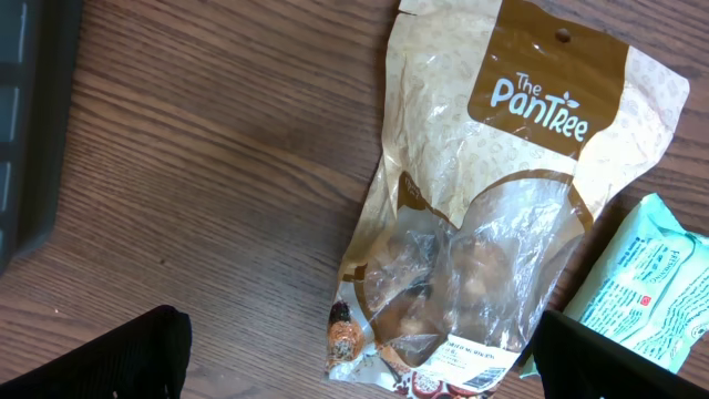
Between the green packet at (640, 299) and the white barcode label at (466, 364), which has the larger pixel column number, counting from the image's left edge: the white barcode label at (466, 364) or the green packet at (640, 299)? the green packet
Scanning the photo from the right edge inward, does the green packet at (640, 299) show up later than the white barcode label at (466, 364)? no
